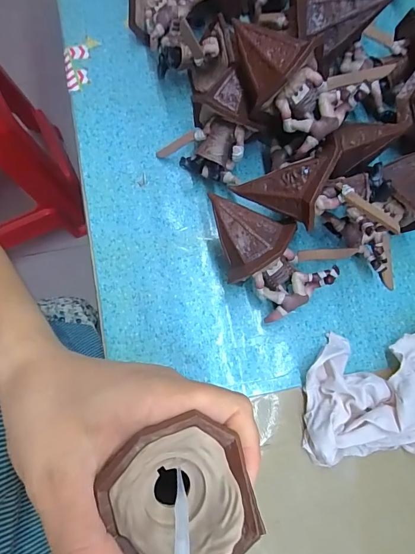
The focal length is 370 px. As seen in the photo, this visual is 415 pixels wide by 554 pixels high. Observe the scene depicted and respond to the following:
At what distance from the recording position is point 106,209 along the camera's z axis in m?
0.321

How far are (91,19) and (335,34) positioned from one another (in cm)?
24.9

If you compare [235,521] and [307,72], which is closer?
[235,521]

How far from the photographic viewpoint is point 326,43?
279 millimetres

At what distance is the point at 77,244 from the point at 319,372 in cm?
98.6

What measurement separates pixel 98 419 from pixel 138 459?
0.077 ft

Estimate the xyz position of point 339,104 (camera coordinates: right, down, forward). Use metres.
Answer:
(0.093, -0.121, 0.259)

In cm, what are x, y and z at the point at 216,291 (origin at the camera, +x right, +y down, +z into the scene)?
(0.8, 1.2, 30.5)

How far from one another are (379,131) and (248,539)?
0.278 meters

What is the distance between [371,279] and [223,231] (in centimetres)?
13.9

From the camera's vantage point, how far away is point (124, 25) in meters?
0.372

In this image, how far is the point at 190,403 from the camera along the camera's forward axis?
0.164 meters

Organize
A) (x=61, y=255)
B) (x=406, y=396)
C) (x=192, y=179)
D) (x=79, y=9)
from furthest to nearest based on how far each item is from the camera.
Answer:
(x=61, y=255) → (x=79, y=9) → (x=192, y=179) → (x=406, y=396)

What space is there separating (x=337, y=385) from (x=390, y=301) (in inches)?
3.57

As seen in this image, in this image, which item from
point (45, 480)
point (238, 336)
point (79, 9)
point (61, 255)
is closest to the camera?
point (45, 480)

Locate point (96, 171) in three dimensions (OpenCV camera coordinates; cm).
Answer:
(-10.0, -9.5, 33.1)

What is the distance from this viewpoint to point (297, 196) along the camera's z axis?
0.245 meters

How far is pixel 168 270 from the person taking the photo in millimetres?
309

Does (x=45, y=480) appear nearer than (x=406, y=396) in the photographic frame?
Yes

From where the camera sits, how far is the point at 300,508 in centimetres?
26.7

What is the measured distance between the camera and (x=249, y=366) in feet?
0.955

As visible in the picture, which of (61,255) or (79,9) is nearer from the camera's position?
(79,9)

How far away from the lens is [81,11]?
37.7 cm
